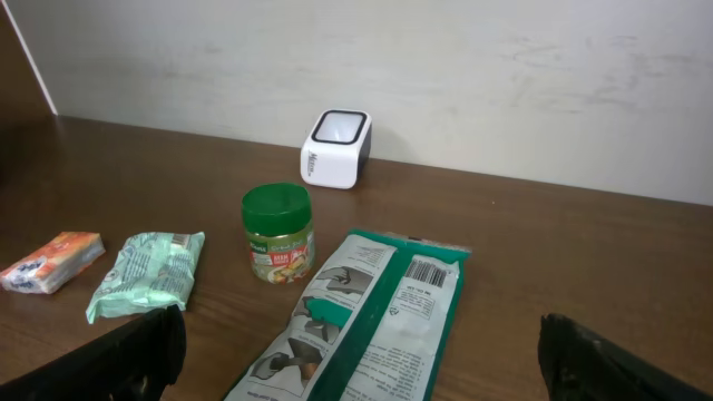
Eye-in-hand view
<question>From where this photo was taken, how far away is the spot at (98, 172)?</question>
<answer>61.3 cm</answer>
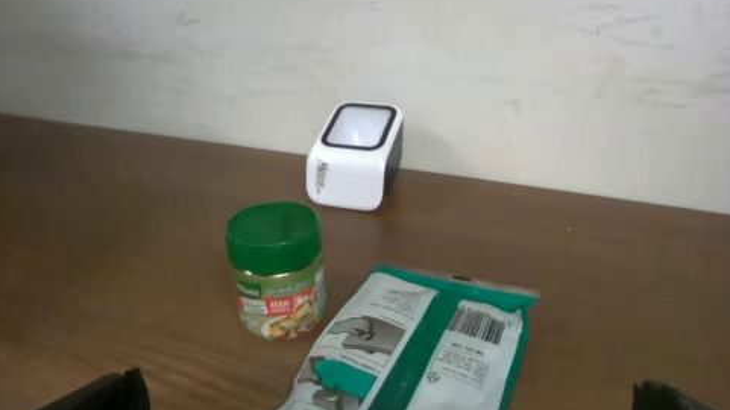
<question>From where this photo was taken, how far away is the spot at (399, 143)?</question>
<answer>61.1 cm</answer>
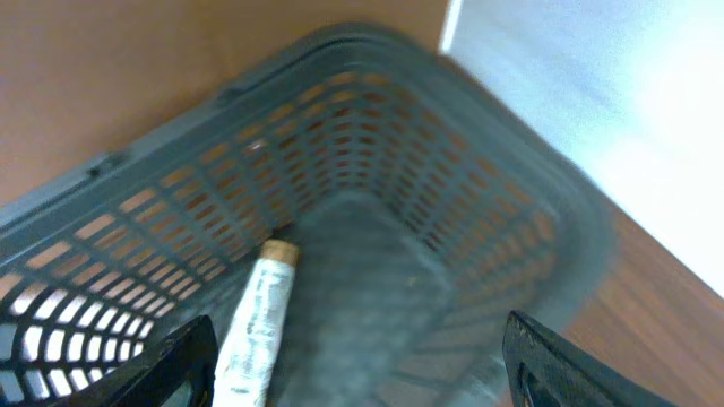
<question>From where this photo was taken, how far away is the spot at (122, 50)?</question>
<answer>35.9 cm</answer>
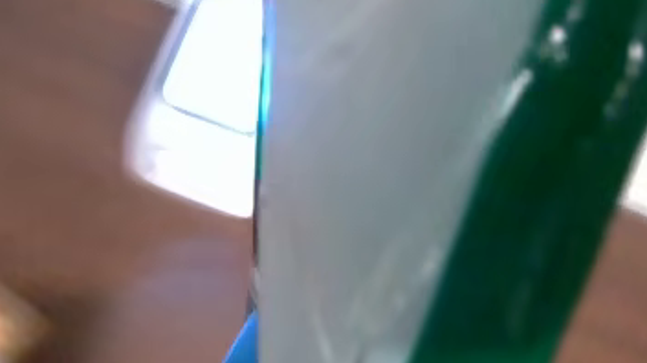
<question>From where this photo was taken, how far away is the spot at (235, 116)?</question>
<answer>35.0 cm</answer>
